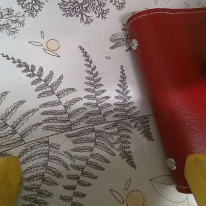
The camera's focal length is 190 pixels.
the wallet near column 187, row 87 ahead of fingertips along the gripper's pointing direction - 2.9 centimetres
L/R offset from the fingertips to the wallet near column 187, row 87 - Right by 4.4 centimetres
wrist image vertical delta from the gripper axis to the wallet near column 187, row 87 - Up by 2.7 centimetres
